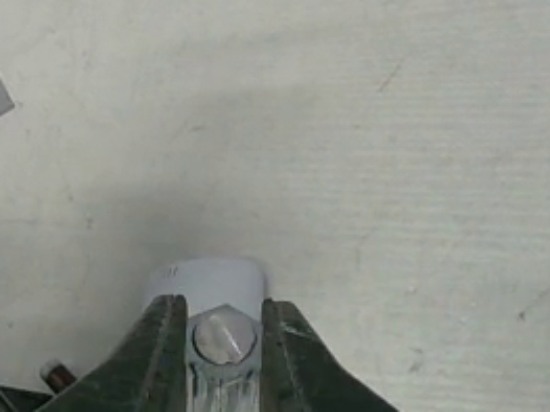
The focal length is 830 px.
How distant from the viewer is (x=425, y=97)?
29.8cm

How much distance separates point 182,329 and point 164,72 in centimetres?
23.9

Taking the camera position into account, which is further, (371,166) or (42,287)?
(42,287)

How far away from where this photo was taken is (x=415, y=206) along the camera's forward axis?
283 mm

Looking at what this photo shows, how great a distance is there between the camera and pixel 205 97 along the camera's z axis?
33.8 cm

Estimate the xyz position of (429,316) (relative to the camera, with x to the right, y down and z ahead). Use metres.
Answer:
(0.050, 0.036, 0.267)

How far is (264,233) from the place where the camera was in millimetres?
303

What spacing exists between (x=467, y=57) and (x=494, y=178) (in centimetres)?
4.9

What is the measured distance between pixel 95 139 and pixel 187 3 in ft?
0.237

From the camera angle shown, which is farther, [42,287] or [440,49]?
[42,287]

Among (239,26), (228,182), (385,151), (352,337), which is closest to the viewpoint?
(352,337)

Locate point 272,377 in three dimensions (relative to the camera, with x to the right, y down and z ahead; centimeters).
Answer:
(0.0, 2.2, 10.6)

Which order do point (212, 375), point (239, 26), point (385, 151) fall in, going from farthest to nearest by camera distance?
point (239, 26) > point (385, 151) > point (212, 375)

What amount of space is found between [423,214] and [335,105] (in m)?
0.058

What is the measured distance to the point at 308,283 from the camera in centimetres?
28.8

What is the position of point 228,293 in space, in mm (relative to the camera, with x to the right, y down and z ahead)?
(-16, 29, 276)

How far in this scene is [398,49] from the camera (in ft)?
1.015

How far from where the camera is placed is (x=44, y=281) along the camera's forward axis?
1.099ft

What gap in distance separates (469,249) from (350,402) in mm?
182

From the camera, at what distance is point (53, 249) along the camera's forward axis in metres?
0.339

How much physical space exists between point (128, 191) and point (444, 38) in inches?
5.39

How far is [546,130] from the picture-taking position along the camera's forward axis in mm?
275
